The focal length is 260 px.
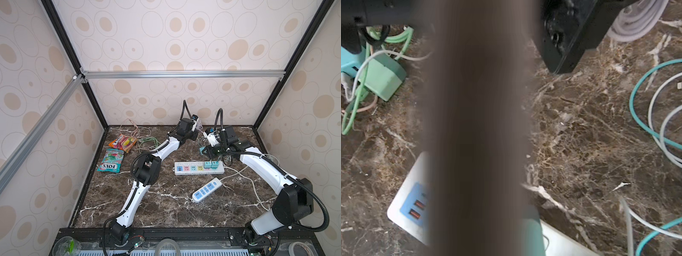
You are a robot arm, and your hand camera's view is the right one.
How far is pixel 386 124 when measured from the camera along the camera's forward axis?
0.337m

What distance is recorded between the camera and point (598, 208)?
0.859ft

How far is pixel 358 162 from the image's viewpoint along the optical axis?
326mm

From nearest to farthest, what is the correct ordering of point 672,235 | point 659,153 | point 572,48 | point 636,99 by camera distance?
1. point 572,48
2. point 672,235
3. point 659,153
4. point 636,99

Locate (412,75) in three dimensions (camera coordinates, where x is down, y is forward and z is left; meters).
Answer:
(-0.062, 0.355, 0.132)

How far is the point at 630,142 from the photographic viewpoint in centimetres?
28.0

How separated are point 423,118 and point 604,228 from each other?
24.5 cm

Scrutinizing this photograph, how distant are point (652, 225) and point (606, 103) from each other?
0.426ft

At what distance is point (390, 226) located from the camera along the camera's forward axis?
291mm

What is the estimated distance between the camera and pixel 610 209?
0.260 m

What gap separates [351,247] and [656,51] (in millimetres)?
412

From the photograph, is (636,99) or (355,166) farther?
(355,166)

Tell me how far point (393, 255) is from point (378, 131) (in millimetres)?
146

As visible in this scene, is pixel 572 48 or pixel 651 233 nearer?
pixel 572 48

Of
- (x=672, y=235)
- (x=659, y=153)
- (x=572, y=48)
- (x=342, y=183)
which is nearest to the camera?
(x=572, y=48)

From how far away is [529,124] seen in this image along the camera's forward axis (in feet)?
1.001

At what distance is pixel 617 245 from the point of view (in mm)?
247

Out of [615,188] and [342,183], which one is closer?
[615,188]

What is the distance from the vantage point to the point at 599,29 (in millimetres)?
137

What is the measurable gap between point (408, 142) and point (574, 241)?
0.223m

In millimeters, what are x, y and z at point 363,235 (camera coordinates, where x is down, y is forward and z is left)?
(120, 292, 175)

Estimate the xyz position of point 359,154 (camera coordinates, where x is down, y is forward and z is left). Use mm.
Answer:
(33, 329, 194)

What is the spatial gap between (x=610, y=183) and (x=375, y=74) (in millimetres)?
301
